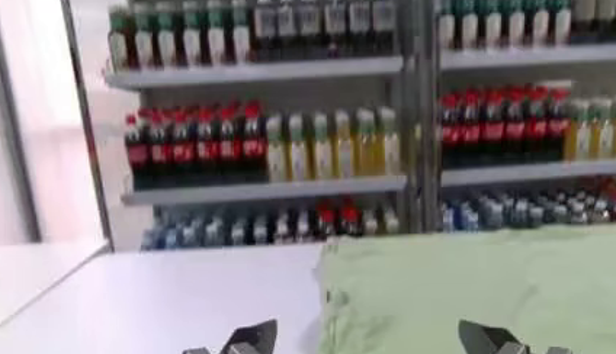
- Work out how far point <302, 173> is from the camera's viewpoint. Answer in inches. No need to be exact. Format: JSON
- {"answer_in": 60}
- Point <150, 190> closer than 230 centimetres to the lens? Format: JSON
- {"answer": true}
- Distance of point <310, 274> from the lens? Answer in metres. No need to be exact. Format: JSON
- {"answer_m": 0.60}
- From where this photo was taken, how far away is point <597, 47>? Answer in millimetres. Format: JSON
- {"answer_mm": 1448}
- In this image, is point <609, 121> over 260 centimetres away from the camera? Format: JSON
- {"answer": false}
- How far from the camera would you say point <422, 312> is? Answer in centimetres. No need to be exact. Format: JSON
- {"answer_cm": 48}
